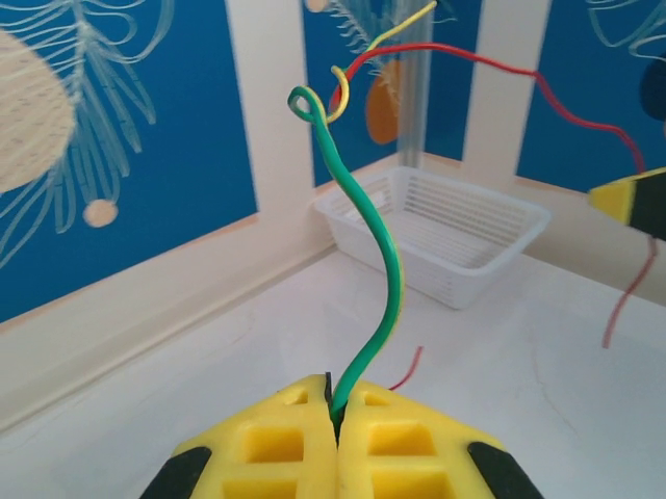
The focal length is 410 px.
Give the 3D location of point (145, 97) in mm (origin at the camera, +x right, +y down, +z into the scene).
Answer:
(-229, -185, 493)

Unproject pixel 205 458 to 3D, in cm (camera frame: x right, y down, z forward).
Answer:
(-1.9, 3.1, 6.1)

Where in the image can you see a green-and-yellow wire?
(392,281)

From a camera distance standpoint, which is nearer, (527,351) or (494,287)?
(527,351)

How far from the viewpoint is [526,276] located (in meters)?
0.71

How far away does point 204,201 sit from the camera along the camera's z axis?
1.976 ft

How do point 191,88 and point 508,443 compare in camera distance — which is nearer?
point 508,443

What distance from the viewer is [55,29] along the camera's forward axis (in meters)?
0.41

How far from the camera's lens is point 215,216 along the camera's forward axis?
2.056 ft

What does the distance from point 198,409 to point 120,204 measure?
277 millimetres

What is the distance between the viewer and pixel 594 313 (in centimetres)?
62.0

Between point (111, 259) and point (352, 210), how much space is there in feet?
1.45

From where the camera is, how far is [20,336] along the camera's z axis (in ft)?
1.60

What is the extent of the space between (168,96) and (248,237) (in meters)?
0.25

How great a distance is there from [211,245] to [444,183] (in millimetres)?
466

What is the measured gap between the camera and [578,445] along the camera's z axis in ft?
1.46

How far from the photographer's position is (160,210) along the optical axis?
1.833 feet

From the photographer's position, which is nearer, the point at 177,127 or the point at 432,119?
the point at 177,127
